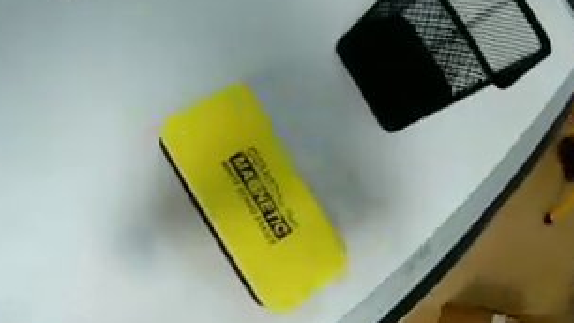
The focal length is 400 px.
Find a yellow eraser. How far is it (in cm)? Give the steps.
Position in the image: (269, 224)
Endpoints: (198, 104), (310, 293)
Size in pixels = √((310 − 198)² + (293 − 104)²) = 220 px
True size ≈ 10.6 cm
Depth = focal length × true size ÷ size in pixels = 400 × 10.6 ÷ 220 = 19.3 cm
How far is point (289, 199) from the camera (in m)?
0.192
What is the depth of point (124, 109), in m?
0.200
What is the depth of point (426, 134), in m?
0.261
